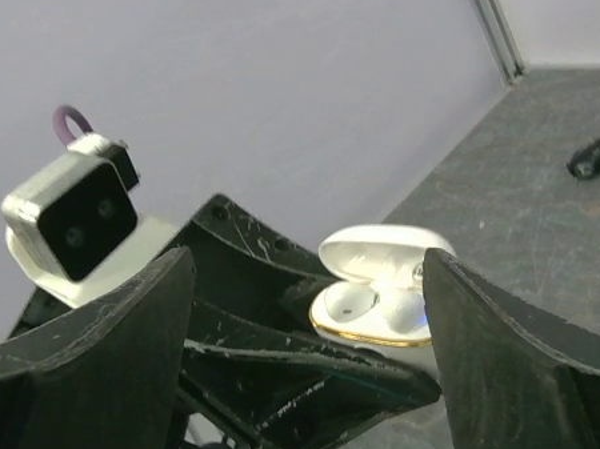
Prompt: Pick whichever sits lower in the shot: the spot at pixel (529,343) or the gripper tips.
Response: In the shot, the spot at pixel (529,343) appears lower than the gripper tips.

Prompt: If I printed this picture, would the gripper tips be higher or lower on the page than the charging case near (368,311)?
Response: In the picture, the gripper tips appear higher than the charging case near (368,311).

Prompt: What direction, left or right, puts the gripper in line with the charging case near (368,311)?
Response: From what I can see, right.

